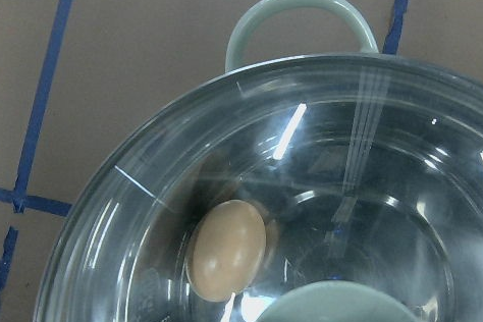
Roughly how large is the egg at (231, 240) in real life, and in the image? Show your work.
Physical size ≈ 5.6 cm
Endpoints: (203, 297), (249, 204)
Size in pixels = √((249 − 203)² + (297 − 204)²) = 104 px
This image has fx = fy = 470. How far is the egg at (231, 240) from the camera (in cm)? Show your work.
Distance = focal length × physical size ÷ size in pixels = 470 × 5.6 ÷ 104 = 25.3 cm
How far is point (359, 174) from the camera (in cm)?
27.0
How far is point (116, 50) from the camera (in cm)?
34.7
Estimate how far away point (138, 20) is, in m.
0.35
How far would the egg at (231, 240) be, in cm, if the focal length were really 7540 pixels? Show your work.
Distance = focal length × physical size ÷ size in pixels = 7540 × 5.6 ÷ 104 = 406.0 cm
